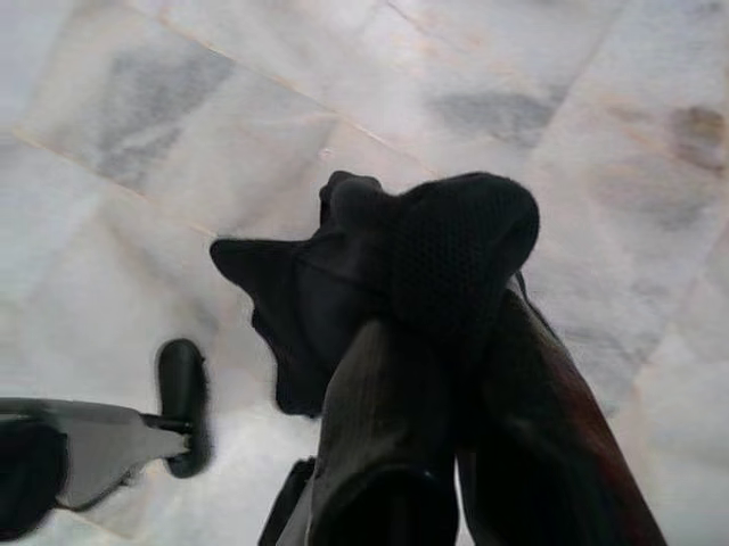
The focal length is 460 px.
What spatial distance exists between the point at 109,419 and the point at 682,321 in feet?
2.58

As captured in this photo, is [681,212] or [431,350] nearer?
[431,350]

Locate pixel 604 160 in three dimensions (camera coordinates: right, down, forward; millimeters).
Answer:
(371, -165, 700)

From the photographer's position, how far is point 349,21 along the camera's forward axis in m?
0.68

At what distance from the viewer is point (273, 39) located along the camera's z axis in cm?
67.6

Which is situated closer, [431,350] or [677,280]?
[431,350]

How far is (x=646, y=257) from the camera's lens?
701 mm

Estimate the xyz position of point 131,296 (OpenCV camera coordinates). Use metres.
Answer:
(-0.331, 0.040, 0.654)

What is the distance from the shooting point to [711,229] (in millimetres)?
710

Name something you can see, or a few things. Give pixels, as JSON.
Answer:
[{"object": "bunched black garment", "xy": [376, 262]}]

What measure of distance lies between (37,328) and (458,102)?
0.69 metres

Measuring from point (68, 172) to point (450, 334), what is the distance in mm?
748

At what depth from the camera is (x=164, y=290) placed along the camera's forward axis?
0.66 metres

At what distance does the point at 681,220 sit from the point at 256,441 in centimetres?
72.8

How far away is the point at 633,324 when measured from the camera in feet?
2.28

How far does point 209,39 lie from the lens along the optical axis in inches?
26.42

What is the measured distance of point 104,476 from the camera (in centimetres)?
44.3
